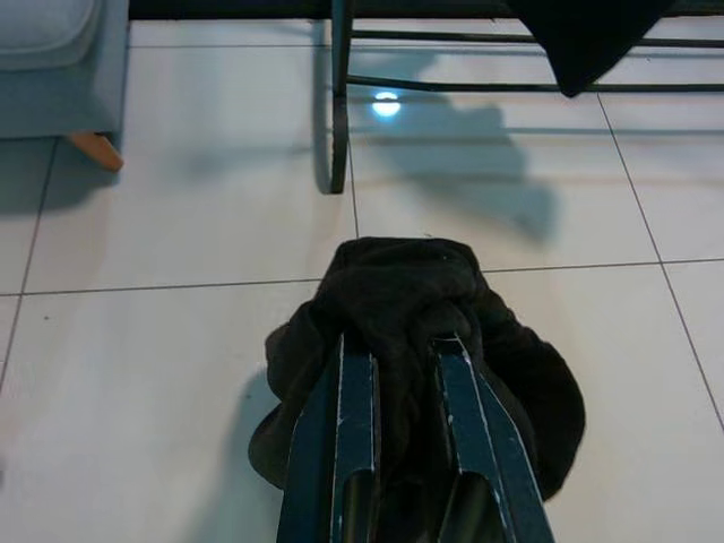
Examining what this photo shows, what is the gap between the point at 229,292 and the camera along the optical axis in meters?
0.80

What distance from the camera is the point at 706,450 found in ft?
2.50

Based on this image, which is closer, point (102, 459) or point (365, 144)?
point (102, 459)

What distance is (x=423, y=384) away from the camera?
0.285ft

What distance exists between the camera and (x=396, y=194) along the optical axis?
0.90 metres

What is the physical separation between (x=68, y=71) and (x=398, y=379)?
0.71m

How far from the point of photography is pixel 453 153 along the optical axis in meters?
0.95

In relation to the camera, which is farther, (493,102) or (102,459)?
(493,102)

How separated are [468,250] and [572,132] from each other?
99.2cm

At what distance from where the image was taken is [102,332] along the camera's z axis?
2.497 ft

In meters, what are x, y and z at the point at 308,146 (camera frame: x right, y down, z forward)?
(-0.116, -0.246, 0.932)

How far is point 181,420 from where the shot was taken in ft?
2.35

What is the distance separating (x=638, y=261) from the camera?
0.89 metres

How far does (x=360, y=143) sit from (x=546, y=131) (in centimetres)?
40.9

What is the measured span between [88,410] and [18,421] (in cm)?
10.0

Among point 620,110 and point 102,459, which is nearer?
point 102,459

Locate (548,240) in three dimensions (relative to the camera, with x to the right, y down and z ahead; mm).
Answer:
(356, -53, 891)

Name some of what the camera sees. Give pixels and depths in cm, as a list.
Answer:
- bundled dark garment [420, 317]: 9.5 cm
